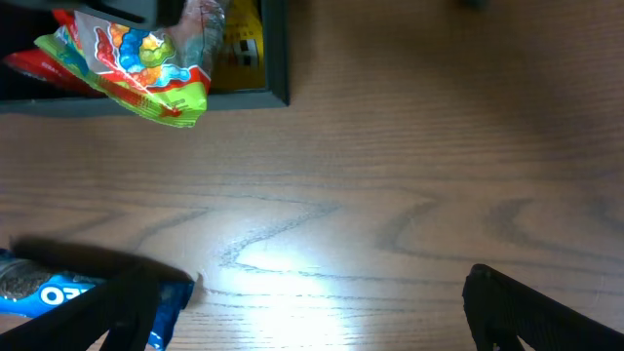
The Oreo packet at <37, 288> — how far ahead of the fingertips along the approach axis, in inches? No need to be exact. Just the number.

5

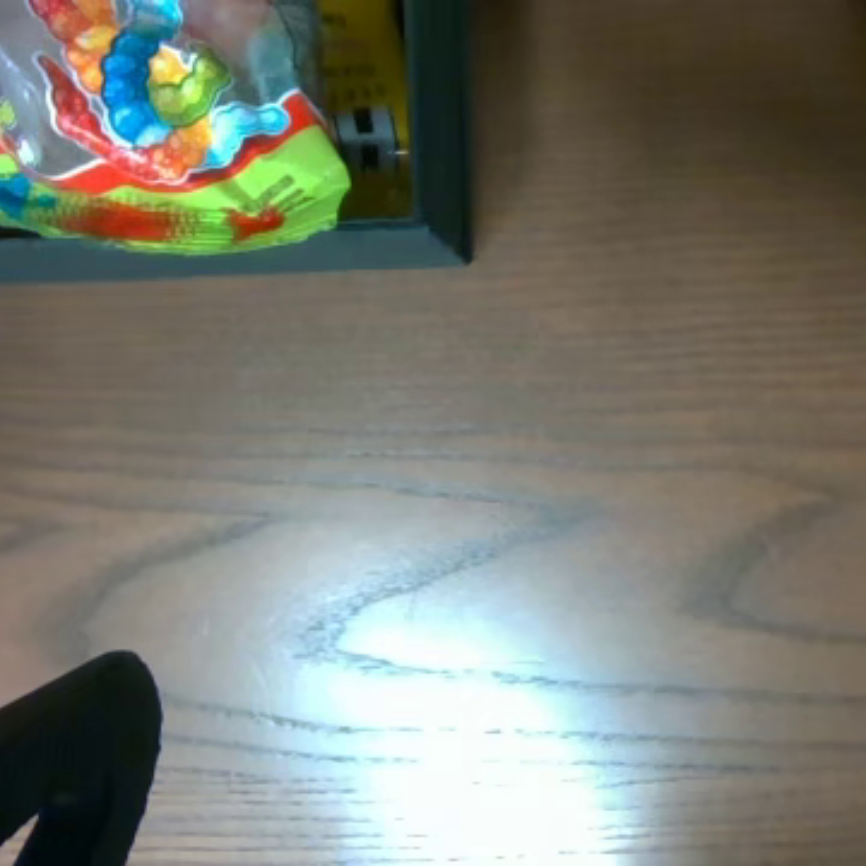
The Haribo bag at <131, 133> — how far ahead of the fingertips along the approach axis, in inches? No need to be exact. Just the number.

4

